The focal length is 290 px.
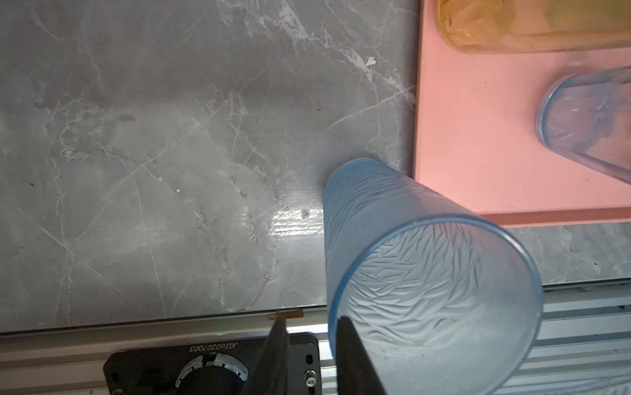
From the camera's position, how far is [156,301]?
0.265m

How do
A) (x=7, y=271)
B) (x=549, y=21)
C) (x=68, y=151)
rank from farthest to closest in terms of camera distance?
(x=7, y=271) → (x=68, y=151) → (x=549, y=21)

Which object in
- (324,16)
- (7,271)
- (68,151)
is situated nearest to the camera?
(324,16)

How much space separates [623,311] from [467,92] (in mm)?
271

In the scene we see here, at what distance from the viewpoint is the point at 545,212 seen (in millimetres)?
253

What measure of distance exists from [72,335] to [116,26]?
0.840ft

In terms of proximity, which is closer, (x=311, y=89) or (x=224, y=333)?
(x=311, y=89)

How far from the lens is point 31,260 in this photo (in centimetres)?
24.7

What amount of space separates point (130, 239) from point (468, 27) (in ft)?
0.961

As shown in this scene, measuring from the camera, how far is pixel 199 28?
0.652 ft

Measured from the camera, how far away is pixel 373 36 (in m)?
0.206

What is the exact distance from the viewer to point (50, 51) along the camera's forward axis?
19.9cm

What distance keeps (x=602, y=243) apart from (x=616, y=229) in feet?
0.052

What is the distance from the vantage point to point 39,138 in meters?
0.217

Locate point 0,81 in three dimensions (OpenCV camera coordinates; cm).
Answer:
(-23.1, -8.0, 20.3)

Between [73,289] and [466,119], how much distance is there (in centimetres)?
36.0

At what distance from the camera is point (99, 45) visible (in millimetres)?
199

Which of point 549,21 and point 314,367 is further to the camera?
point 314,367

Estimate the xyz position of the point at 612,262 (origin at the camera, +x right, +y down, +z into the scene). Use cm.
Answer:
(27.9, 5.5, 27.6)

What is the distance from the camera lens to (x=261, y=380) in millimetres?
72

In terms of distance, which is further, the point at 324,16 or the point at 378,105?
the point at 378,105

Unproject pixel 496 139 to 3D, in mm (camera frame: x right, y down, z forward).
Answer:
(149, -46, 232)

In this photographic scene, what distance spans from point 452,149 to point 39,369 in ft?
1.361
